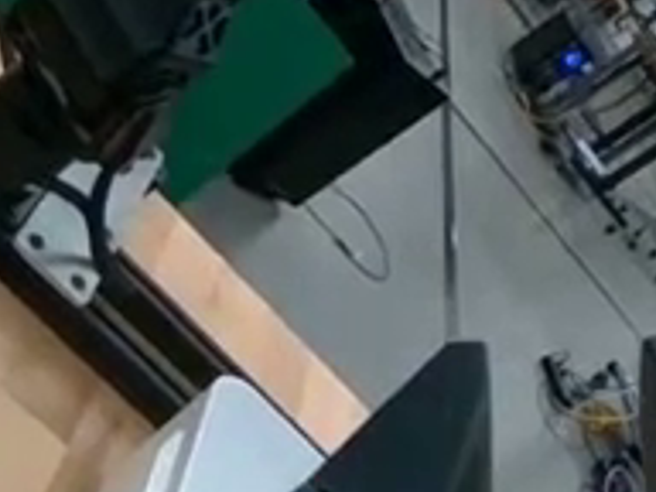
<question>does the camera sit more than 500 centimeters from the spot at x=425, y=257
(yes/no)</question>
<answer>No</answer>
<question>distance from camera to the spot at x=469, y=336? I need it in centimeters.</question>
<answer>357.4 centimeters from the camera.</answer>
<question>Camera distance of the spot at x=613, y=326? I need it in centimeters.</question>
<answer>I'd say 496.1 centimeters.</answer>
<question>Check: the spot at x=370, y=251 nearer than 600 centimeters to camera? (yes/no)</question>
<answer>Yes</answer>
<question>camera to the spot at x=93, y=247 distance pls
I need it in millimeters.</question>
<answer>Roughly 615 millimeters from the viewpoint.</answer>
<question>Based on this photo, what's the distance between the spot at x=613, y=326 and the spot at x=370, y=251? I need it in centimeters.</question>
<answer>Roughly 205.0 centimeters in a straight line.</answer>
